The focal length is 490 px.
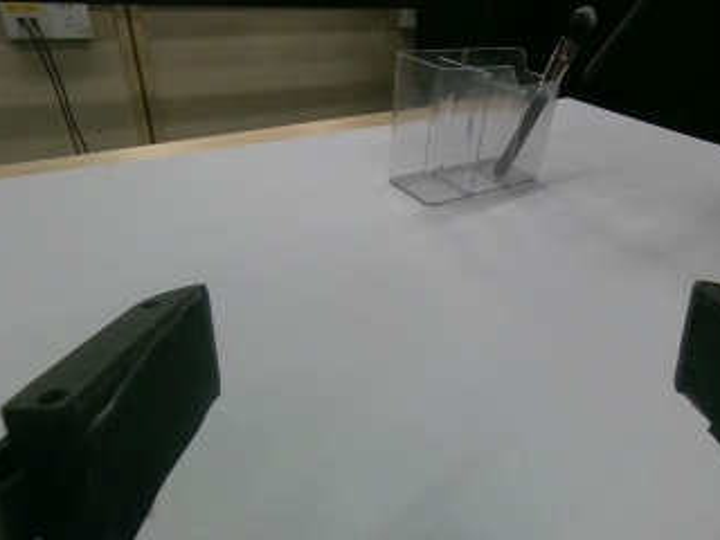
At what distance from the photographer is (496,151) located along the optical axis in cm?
37.4

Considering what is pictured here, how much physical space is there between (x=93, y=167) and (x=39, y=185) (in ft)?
0.136

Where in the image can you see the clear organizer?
(473, 124)

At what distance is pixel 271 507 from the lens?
17.1cm

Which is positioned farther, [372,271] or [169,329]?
[372,271]

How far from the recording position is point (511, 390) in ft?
0.714

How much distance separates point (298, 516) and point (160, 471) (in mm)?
107

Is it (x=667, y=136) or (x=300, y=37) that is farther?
(x=300, y=37)

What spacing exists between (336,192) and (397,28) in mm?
1582

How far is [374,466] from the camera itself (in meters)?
0.184

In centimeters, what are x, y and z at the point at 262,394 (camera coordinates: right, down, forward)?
(-4.1, 5.3, 21.2)

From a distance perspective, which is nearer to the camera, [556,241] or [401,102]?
[556,241]

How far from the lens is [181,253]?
302 mm

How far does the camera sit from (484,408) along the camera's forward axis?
208 mm

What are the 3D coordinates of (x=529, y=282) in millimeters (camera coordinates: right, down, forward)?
(104, 8, 290)

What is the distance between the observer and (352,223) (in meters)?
0.342

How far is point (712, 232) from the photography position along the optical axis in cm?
35.6

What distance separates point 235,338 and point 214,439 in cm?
5.9
